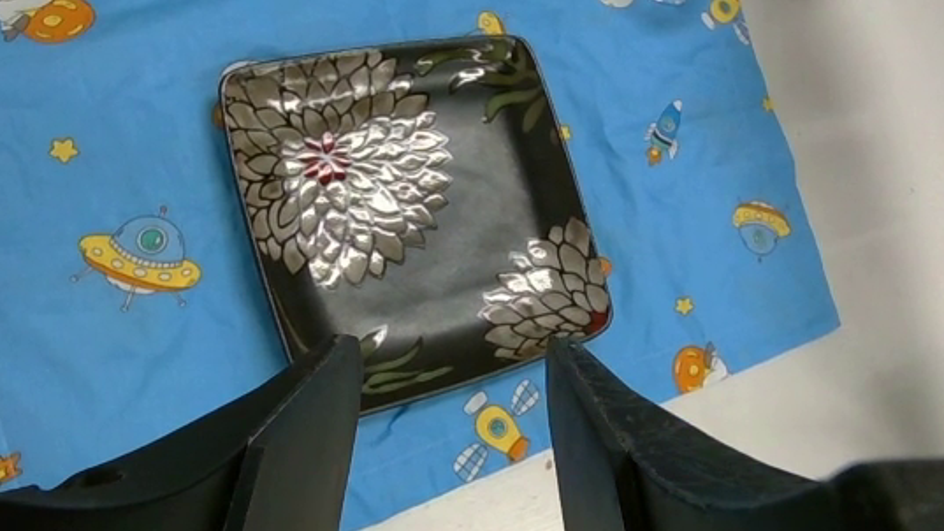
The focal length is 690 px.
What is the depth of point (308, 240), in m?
0.371
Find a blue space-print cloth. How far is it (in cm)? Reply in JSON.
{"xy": [78, 27], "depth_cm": 34.9}
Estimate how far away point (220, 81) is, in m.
0.352
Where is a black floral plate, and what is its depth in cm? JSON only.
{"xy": [419, 227], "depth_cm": 39.6}
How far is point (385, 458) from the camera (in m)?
0.375
